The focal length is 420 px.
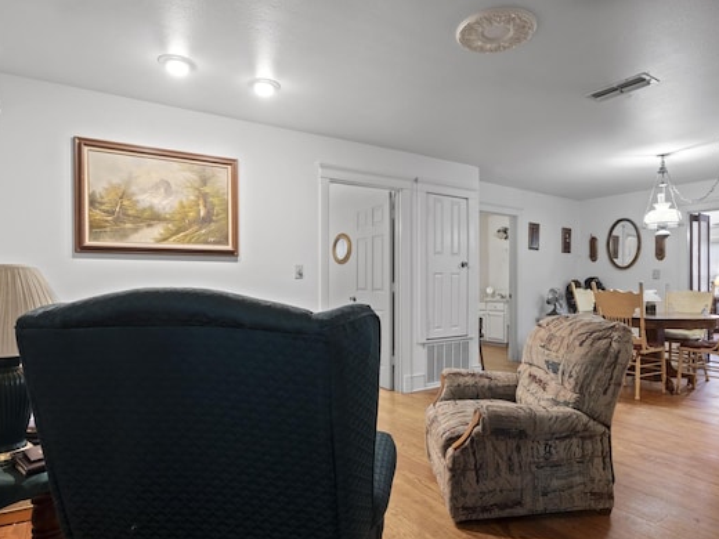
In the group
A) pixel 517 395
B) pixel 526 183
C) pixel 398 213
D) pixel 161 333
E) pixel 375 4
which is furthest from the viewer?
pixel 526 183

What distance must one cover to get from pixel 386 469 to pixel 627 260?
6396 mm

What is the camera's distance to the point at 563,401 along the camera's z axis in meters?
1.93

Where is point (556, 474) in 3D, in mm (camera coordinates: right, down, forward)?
(880, 915, 1834)

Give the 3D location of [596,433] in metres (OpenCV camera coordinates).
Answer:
(1.08, 0.74, 1.86)

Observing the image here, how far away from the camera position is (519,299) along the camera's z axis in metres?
5.92

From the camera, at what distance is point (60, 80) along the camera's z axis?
2694mm

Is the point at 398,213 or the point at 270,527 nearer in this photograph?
the point at 270,527

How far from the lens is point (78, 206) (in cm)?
274

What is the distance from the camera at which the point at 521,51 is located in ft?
7.32

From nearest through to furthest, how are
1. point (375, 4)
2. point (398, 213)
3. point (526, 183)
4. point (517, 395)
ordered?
point (375, 4)
point (517, 395)
point (398, 213)
point (526, 183)

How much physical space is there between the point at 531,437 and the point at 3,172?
3208mm

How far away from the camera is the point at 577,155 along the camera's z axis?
13.7 ft

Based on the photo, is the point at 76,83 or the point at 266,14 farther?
the point at 76,83

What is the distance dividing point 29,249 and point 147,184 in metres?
0.77

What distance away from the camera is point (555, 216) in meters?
6.44

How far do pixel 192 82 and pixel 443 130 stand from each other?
1.93 meters

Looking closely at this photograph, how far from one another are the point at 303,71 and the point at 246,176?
1.05m

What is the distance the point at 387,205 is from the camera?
13.9 feet

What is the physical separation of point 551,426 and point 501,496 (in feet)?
1.25

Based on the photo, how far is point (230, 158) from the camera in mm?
3241

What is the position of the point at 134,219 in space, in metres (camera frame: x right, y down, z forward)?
(-1.48, -0.33, 2.88)

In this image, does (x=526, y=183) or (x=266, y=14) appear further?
(x=526, y=183)
